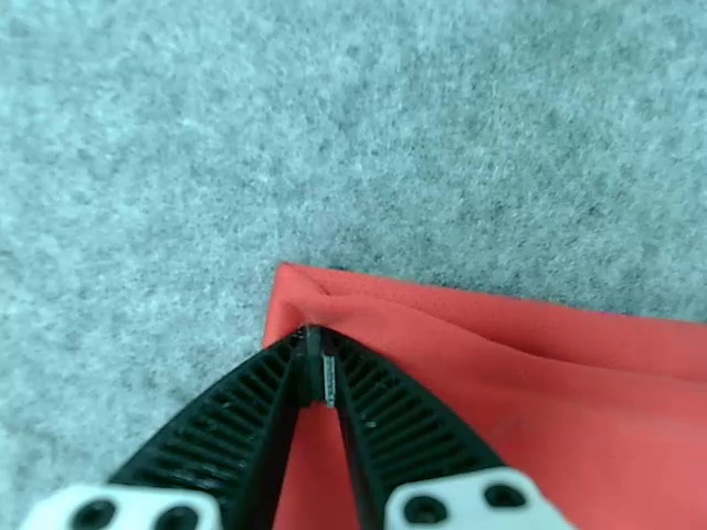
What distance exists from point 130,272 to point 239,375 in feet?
0.118

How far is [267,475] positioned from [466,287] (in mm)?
64

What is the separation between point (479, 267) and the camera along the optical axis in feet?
0.408

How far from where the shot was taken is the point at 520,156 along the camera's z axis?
0.120 m

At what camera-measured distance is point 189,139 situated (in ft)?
0.367

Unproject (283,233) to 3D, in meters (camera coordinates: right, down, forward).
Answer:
(-0.014, -0.006, 0.118)

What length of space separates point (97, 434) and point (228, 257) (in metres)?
0.053

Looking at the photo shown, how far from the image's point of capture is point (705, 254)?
132mm

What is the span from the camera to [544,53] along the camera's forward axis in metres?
0.116

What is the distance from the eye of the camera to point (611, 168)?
123mm

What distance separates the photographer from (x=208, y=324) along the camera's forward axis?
4.77 inches

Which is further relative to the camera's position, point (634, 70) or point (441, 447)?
point (634, 70)

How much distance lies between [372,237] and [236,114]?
0.137ft

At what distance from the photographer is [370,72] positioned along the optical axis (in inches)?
4.43

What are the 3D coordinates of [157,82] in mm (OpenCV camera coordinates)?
(-40, -38, 109)

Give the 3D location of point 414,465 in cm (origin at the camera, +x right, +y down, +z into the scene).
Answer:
(1.2, 3.4, 8.4)

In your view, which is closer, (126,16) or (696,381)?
(126,16)

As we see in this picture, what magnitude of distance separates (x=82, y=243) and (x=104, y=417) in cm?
4.2

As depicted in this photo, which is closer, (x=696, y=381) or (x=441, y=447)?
(x=441, y=447)

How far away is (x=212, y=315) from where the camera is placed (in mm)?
121
